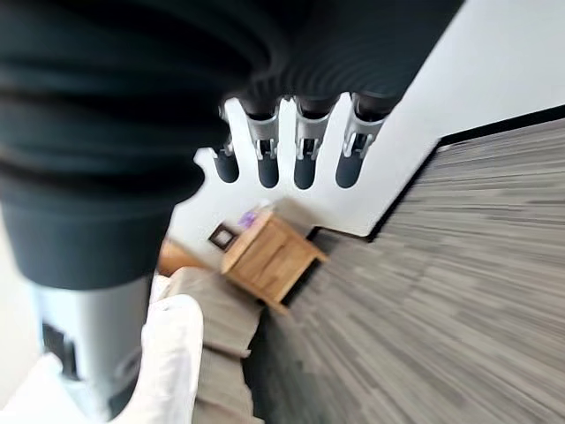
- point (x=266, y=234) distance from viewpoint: 133.7 cm
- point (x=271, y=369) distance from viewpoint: 117.7 cm
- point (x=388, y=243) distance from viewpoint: 114.0 cm
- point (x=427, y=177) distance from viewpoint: 123.0 cm
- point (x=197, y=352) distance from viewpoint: 67.8 cm
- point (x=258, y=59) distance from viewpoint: 6.5 cm
